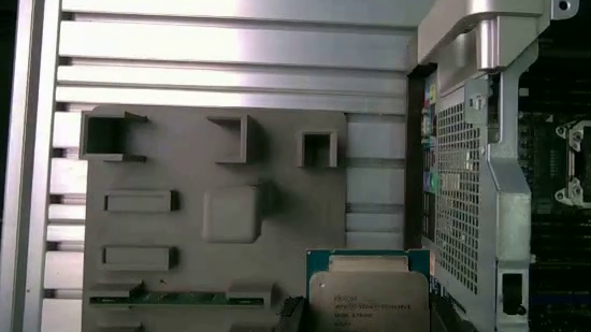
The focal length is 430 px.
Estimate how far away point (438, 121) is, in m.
0.317
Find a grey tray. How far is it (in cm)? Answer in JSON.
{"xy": [215, 204], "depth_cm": 22.4}
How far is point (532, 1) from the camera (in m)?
0.212
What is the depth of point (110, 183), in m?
0.357
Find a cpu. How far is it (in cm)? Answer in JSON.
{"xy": [370, 328], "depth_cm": 15.0}
